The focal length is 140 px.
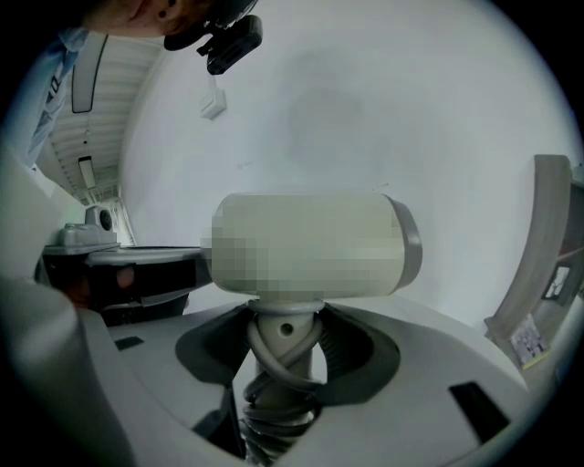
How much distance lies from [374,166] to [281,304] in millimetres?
320

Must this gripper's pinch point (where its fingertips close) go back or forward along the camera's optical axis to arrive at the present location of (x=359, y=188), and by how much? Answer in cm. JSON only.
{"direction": "forward", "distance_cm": 17.9}

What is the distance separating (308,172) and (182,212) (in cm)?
67.3

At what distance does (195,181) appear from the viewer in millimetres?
489

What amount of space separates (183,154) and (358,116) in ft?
2.20

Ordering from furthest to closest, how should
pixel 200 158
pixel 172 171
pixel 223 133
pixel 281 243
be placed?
pixel 172 171 > pixel 200 158 > pixel 223 133 > pixel 281 243

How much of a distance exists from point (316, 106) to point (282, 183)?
0.21 m

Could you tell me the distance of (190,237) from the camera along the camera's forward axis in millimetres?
641

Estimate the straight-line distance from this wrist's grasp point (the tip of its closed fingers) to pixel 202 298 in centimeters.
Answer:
64.6

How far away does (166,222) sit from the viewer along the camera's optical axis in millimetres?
743

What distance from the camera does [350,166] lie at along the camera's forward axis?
27.5 cm

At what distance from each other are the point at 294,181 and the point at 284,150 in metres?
0.09

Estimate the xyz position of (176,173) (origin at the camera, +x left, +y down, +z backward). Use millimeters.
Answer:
(567, -294, -529)

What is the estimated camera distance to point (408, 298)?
0.963 ft

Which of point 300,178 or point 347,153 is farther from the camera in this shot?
point 300,178

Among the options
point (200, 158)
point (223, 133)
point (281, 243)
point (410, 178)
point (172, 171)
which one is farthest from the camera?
point (172, 171)

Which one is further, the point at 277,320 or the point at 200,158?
the point at 200,158

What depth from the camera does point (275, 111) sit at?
0.29 m

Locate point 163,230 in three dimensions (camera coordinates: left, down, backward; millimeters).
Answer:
(912, -23, -772)

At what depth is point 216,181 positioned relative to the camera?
44.3cm

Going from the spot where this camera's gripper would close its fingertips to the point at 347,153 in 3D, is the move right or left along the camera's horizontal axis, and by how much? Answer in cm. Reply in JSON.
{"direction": "right", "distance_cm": 12.8}

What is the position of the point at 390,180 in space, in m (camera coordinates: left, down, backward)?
(-0.212, -0.116, -0.251)

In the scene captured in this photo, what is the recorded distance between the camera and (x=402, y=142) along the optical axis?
211 mm

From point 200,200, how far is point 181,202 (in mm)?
197

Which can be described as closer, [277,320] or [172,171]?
[277,320]

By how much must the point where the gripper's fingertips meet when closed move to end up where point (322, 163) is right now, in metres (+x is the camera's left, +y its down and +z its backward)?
(-0.078, -0.216, -0.192)

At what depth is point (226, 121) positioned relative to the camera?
34.5 cm
